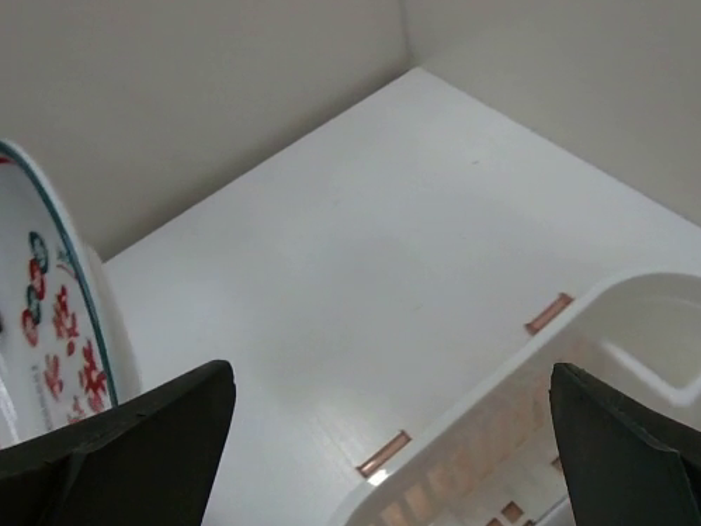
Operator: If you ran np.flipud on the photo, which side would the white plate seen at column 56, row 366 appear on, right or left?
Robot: left
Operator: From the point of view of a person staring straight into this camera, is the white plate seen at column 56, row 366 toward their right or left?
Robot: right
